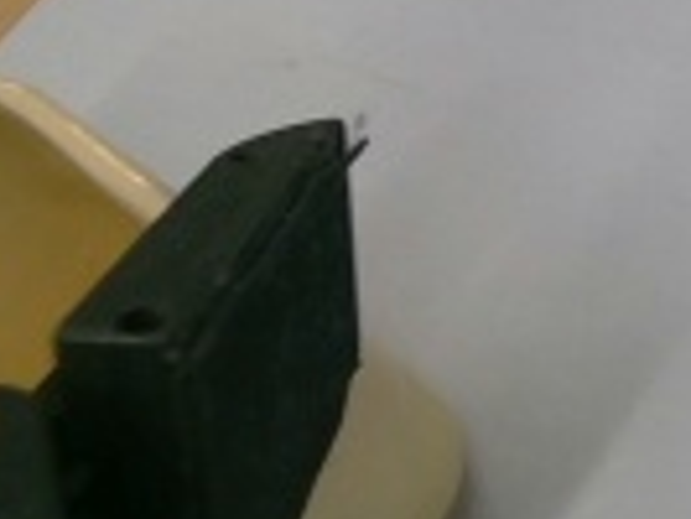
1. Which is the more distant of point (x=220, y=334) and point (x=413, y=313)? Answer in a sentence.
As for point (x=220, y=334) and point (x=413, y=313), the farther away is point (x=413, y=313).
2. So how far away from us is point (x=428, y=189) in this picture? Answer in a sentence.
The distance from the camera to point (x=428, y=189) is 0.286 m.
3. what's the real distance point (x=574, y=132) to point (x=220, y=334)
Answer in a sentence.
A straight line from point (x=574, y=132) to point (x=220, y=334) would be 0.212 m long.
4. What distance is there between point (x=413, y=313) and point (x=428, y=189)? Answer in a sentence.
The real-world distance between point (x=413, y=313) and point (x=428, y=189) is approximately 0.033 m.
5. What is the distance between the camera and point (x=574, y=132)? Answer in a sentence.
The distance between the lens and point (x=574, y=132) is 0.274 m.
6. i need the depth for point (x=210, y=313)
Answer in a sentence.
The camera sees point (x=210, y=313) at a depth of 0.076 m.
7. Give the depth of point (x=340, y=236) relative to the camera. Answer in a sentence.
The distance between the camera and point (x=340, y=236) comes out to 0.098 m.
